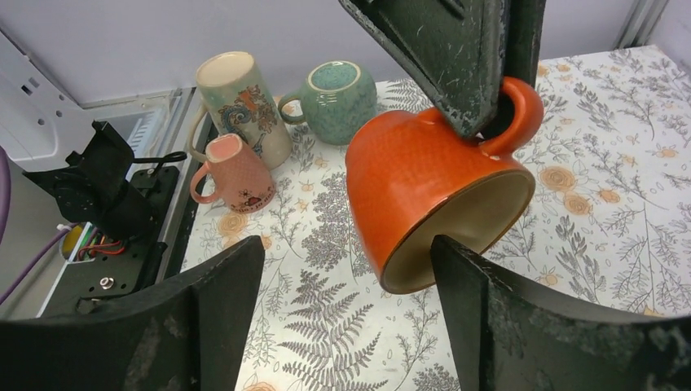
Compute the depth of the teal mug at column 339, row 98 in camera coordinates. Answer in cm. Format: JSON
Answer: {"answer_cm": 44.7}
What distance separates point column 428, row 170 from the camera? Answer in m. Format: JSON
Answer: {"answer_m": 0.107}
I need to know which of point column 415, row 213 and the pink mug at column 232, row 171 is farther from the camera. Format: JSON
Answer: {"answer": "pink mug at column 232, row 171"}
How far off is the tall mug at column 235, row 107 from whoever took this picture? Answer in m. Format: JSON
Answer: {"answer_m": 0.415}
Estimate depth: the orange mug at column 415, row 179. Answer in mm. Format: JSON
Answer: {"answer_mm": 108}
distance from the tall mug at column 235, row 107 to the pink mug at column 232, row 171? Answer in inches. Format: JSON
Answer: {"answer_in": 3.1}
